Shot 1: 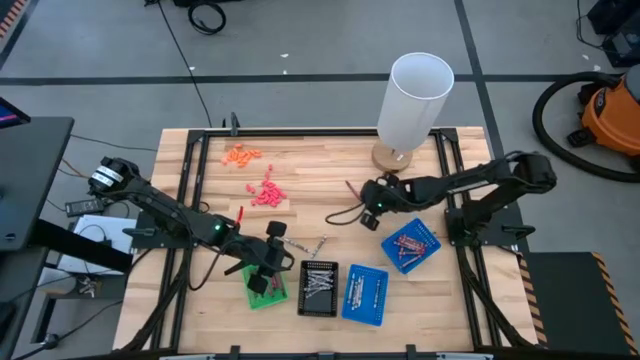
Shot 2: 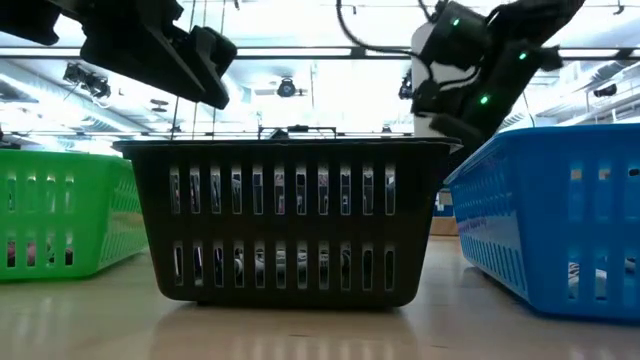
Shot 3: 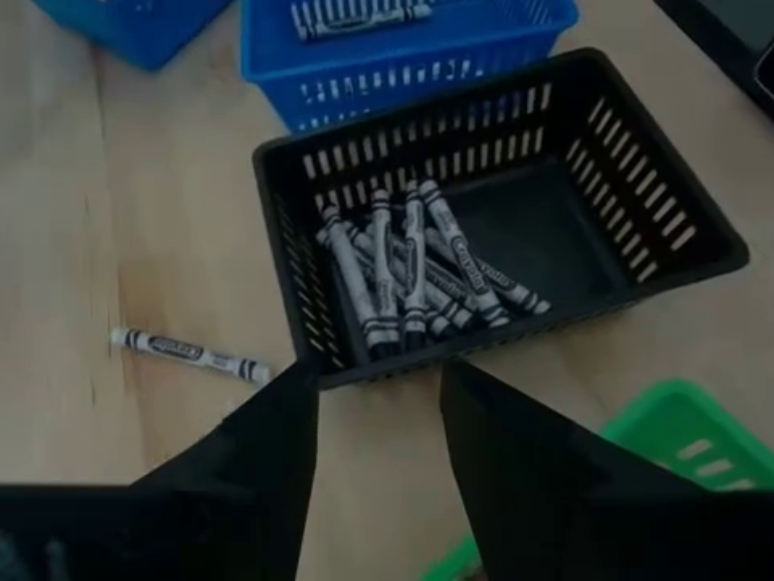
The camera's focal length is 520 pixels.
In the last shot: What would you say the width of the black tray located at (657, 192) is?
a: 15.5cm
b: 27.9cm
a
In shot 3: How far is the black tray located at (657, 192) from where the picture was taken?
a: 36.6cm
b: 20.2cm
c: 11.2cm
b
